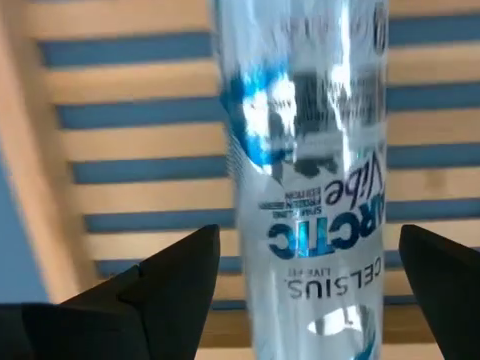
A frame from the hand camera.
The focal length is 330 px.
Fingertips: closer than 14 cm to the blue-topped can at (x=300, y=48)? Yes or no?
Yes
